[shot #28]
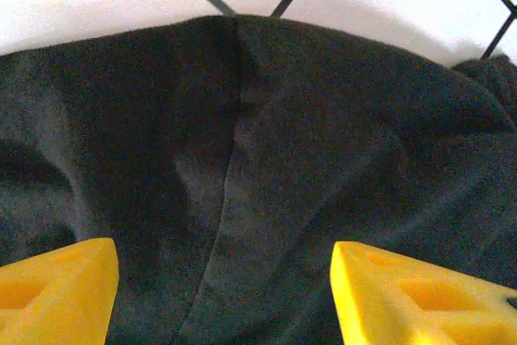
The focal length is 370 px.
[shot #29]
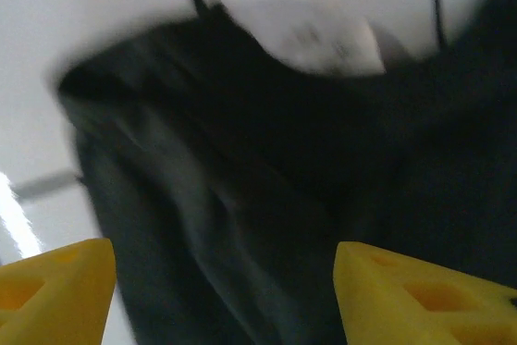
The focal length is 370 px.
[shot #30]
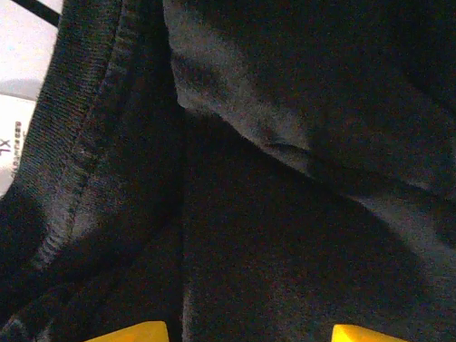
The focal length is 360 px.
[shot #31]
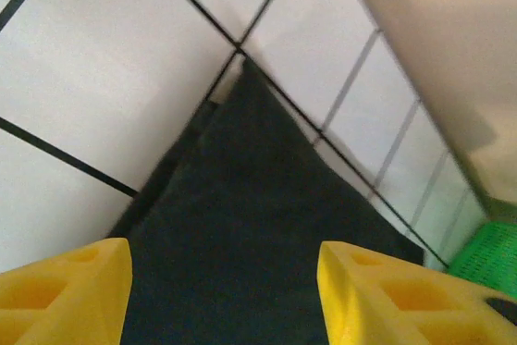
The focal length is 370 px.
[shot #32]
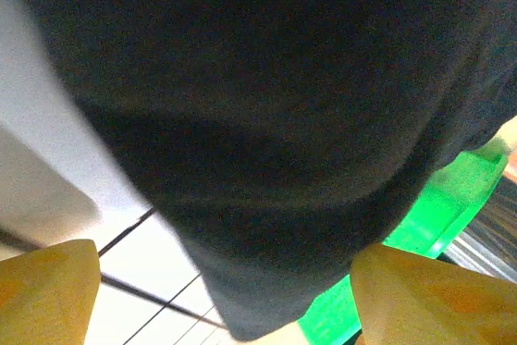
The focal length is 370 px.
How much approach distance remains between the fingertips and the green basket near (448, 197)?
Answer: ~241 mm
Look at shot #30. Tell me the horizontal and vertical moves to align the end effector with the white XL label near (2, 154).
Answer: 78 mm left, then 38 mm up
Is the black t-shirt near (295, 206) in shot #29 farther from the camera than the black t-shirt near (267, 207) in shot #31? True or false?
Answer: False
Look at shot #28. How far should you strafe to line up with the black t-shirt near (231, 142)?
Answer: 3 mm right
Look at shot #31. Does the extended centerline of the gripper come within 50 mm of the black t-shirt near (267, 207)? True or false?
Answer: False
